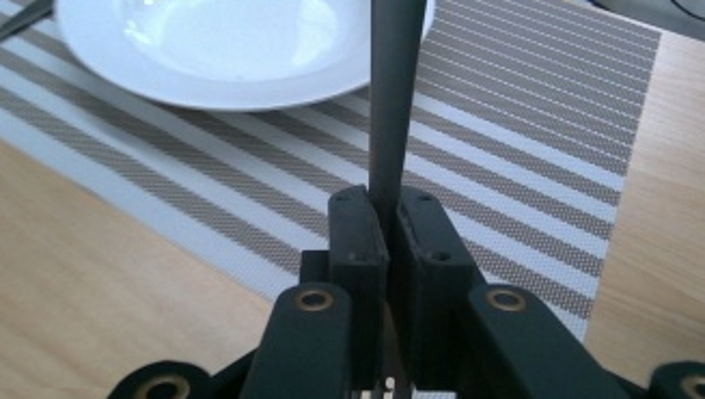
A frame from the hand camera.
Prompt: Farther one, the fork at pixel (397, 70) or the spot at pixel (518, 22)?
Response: spot at pixel (518, 22)

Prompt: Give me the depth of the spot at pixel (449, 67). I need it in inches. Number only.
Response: 11.4

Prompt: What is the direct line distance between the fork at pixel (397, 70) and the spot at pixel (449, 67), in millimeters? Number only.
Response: 232

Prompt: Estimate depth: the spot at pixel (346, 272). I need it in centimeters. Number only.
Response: 7.6

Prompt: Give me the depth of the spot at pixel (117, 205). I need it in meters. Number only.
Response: 0.215

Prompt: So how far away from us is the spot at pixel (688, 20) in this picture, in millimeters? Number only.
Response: 1429

